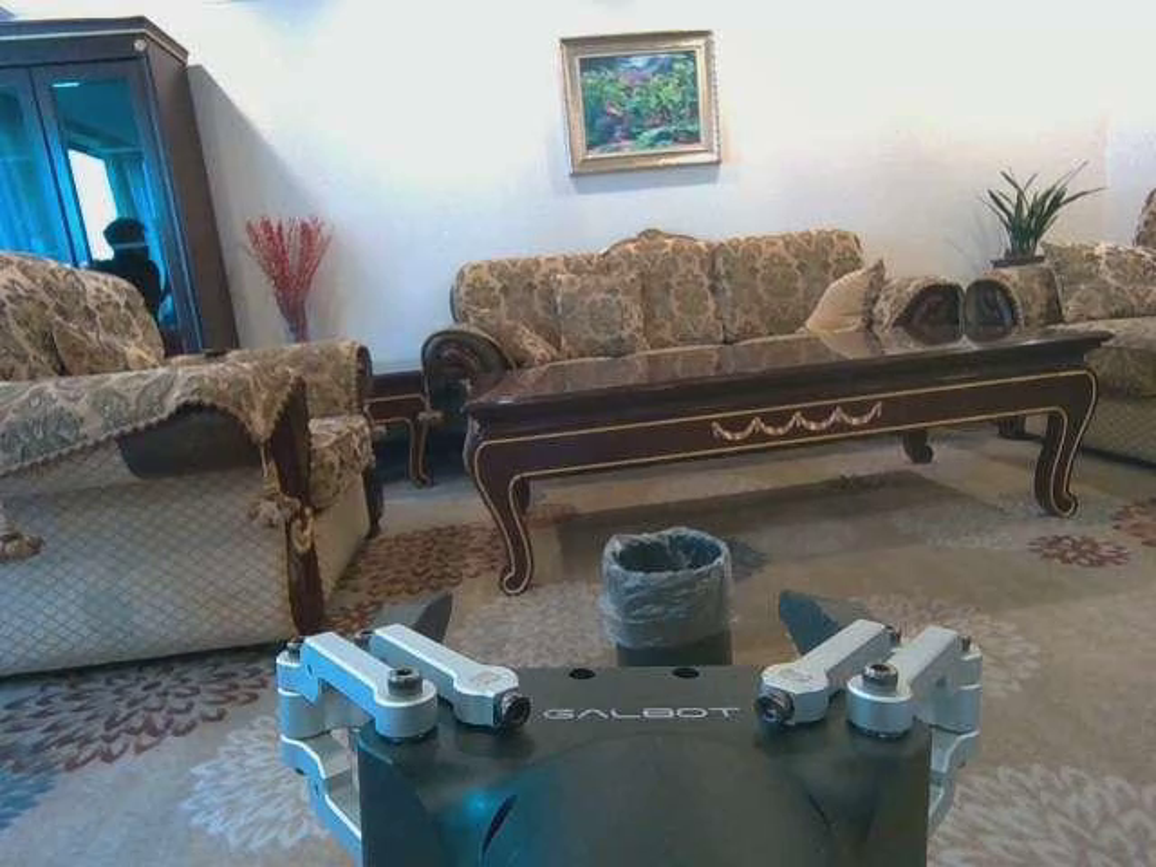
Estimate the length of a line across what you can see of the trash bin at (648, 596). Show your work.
Physical size ≈ 22.6 cm
Endpoints: (600, 596), (728, 596)
Apparent size = 728 − 600 = 128 px
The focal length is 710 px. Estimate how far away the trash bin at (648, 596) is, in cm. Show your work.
Depth = focal length × physical size / apparent size = 710 × 22.6 / 128 = 125.4 cm
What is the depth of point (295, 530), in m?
1.60
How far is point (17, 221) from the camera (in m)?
3.15
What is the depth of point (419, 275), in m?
3.68
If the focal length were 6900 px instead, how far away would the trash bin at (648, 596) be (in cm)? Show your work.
Depth = focal length × physical size / apparent size = 6900 × 22.6 / 128 = 1218.3 cm
